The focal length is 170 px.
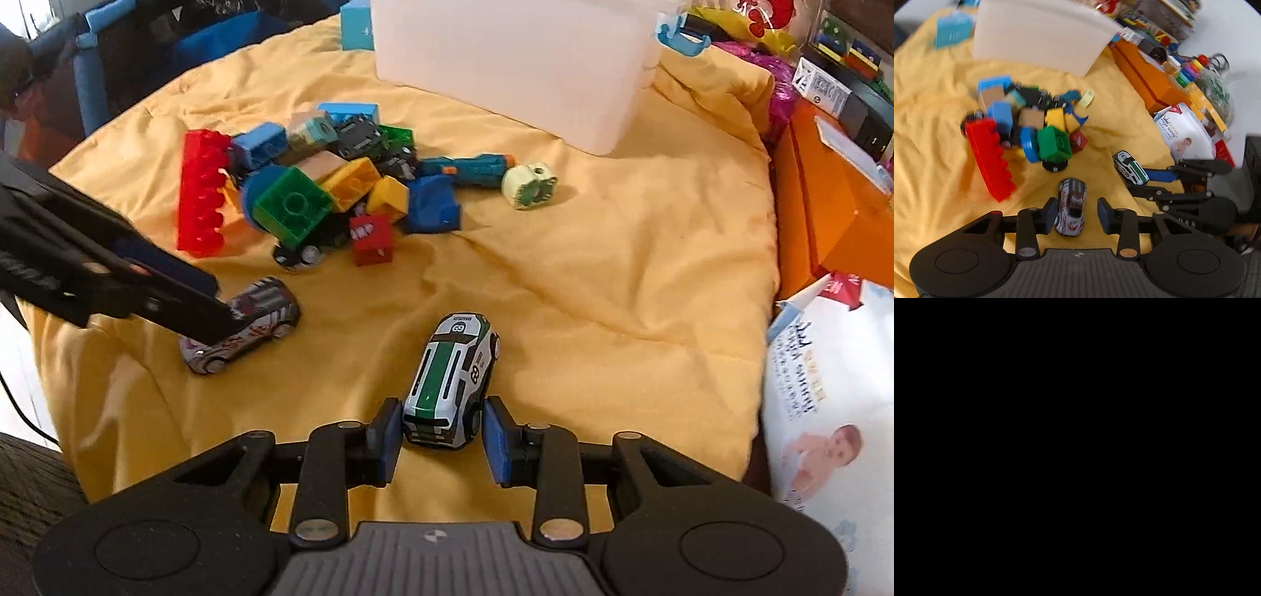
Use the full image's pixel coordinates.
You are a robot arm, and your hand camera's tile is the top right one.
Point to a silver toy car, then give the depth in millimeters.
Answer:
(1071, 206), 161 millimeters

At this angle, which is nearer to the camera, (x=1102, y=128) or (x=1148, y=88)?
(x=1102, y=128)

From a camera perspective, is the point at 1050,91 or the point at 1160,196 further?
the point at 1050,91

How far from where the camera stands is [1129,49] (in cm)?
44.4

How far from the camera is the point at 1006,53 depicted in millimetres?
248

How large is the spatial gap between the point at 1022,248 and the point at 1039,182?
0.117 m

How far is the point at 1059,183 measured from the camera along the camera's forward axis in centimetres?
18.4

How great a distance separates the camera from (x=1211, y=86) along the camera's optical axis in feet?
1.186

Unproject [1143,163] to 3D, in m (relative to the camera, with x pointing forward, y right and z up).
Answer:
(0.270, 0.109, 0.000)

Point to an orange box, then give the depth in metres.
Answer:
(1144,75), 0.404 metres

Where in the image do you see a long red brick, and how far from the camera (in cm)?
(990, 156), 13.6 cm

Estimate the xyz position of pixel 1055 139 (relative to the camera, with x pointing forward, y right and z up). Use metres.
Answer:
(0.166, -0.021, 0.023)

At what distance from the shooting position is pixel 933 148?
0.131 meters

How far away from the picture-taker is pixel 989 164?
135mm

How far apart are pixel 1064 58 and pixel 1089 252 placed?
13.24 inches

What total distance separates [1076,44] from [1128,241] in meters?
0.326

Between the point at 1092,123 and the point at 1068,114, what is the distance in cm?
5.1

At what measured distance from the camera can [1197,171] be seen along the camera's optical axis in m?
0.196

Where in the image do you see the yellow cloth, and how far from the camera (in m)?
(935,142), 0.136 m

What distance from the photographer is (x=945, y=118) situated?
156mm
